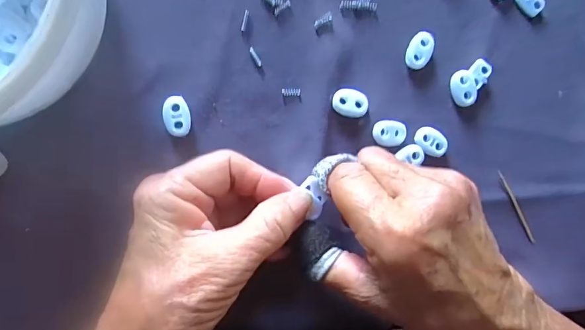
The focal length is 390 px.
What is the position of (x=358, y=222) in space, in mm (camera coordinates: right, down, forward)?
(30, 26, 175)

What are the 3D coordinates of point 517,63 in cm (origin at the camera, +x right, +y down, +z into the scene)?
(15.1, -6.8, 25.9)

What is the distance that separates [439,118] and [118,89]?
0.655 feet

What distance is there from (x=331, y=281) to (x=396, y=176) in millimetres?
61

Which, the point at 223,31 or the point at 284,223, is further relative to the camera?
the point at 223,31

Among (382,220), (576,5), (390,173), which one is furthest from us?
(576,5)

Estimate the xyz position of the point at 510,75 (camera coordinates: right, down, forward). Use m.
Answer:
(0.146, -0.060, 0.260)

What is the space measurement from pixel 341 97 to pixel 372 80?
0.081 ft

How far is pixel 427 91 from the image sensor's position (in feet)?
0.830

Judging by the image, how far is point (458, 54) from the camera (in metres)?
0.254

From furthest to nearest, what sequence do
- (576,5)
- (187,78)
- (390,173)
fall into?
1. (576,5)
2. (187,78)
3. (390,173)

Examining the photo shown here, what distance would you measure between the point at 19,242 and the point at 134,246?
0.332 ft

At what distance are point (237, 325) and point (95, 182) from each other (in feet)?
0.415

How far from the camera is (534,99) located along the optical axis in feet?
0.865

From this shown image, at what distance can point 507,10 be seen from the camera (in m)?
0.255

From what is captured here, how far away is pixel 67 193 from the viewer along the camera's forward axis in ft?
0.759

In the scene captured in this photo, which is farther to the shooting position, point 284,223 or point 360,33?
point 360,33

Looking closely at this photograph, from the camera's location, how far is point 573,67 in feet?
0.874

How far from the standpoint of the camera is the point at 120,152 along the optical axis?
0.763 ft

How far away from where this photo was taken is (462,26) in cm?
25.2

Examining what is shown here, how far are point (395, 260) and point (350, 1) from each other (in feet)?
0.533

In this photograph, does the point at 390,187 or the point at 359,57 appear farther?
the point at 359,57

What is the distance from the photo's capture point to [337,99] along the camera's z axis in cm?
24.1
